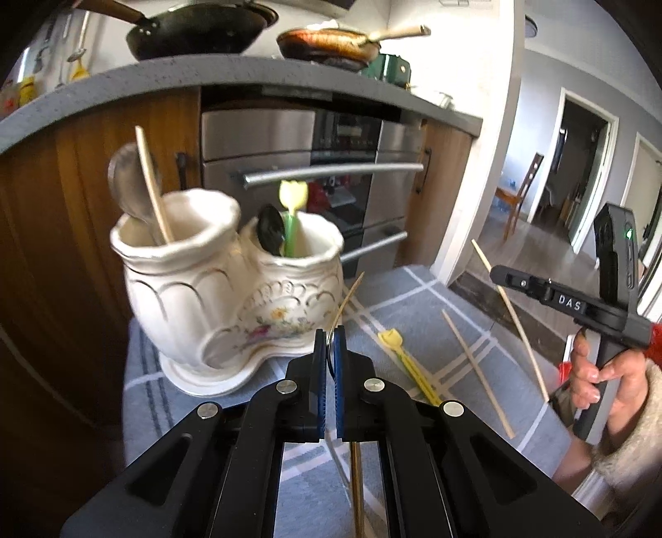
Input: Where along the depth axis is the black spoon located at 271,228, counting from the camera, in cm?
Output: It's 20.8 cm away.
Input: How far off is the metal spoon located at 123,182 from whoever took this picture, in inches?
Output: Depth: 4.5 in.
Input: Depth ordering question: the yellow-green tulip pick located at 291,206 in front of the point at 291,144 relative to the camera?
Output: yes
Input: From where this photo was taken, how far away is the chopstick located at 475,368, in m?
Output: Around 0.248 m.
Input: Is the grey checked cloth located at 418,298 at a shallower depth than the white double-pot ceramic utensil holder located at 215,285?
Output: no
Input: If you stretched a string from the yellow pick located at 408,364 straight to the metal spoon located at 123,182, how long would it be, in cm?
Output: Approximately 29.1 cm.
